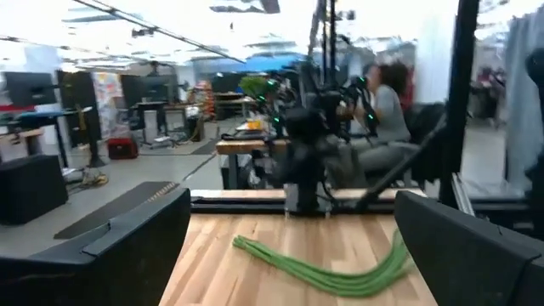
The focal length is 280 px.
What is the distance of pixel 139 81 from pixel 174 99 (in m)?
0.709

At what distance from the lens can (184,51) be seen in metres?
5.160

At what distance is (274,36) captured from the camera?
5115mm

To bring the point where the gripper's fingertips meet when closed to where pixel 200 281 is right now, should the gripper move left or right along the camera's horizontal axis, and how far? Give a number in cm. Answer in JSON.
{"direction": "left", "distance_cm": 14.5}

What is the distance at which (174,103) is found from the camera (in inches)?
210.80

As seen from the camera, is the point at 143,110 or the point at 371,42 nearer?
the point at 371,42

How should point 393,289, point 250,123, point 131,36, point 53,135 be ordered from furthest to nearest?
point 131,36 > point 53,135 > point 250,123 > point 393,289

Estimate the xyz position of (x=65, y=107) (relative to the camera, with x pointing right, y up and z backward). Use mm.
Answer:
(-2856, 655, -3741)

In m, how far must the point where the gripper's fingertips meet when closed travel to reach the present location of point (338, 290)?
0.414

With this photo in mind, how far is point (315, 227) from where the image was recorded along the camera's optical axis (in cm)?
66.8

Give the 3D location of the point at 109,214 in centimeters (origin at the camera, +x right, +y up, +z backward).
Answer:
(-168.6, -60.9, -279.8)

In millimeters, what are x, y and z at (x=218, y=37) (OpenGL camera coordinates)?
(-1026, 2194, -5127)

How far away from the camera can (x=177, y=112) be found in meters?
5.452

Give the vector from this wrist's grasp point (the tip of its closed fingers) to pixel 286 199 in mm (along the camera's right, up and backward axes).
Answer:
(27, -107, -676)

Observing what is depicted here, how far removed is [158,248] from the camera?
0.267 ft

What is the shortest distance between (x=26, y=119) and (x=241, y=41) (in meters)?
3.469

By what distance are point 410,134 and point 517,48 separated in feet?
4.122

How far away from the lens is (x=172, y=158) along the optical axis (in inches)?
188.82

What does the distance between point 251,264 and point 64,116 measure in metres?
4.237

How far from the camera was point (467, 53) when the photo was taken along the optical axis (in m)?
0.596

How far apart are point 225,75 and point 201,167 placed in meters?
2.025

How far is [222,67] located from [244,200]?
4887 mm

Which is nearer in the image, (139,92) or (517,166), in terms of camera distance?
(517,166)

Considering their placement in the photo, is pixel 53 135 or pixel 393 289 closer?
pixel 393 289

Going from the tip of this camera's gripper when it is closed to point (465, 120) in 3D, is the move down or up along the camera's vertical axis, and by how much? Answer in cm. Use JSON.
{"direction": "up", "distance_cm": 10.0}

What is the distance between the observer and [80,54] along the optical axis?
485.8 centimetres

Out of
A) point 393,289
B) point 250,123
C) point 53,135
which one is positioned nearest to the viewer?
point 393,289
